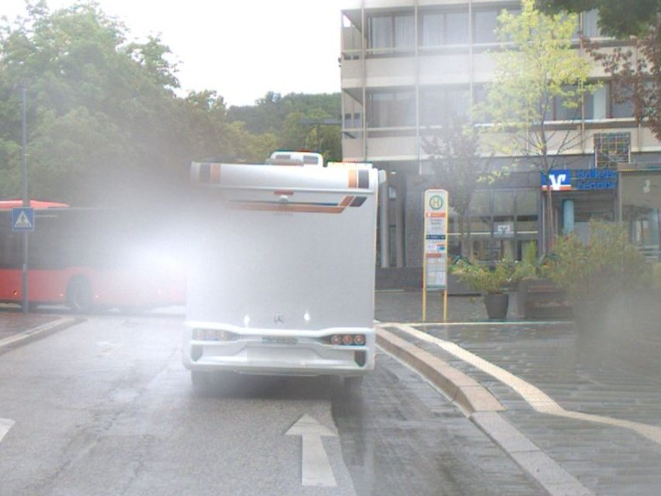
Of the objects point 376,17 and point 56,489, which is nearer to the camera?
point 56,489

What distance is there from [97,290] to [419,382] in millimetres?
21421

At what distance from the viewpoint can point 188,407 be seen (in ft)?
49.5

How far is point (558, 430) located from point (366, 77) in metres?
53.6

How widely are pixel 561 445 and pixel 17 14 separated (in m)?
54.6

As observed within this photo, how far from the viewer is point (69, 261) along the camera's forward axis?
37.9 metres

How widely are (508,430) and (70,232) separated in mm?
26178

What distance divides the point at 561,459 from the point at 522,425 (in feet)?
7.87

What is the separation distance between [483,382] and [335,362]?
2026mm

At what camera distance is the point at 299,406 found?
15535mm

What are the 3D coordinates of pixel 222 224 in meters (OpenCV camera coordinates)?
(-1.25, -0.25, 16.10)

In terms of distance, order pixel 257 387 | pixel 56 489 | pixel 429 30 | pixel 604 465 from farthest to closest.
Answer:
pixel 429 30 → pixel 257 387 → pixel 604 465 → pixel 56 489

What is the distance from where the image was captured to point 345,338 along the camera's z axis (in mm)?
16002

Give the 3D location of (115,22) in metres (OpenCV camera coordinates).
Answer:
(-10.72, -10.72, 70.15)

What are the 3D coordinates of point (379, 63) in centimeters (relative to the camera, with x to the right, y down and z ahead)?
(231, -820, 6557)

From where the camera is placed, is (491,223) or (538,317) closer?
(538,317)

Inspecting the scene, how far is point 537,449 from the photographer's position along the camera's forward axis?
38.8ft

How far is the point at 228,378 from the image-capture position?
52.5 ft

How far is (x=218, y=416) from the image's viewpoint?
14207 mm

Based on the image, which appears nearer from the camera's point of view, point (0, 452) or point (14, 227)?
point (0, 452)

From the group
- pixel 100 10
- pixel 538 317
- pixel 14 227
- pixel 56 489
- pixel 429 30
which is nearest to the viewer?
pixel 56 489

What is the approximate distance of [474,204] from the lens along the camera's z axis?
6064 cm

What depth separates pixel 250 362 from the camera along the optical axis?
16.0 metres
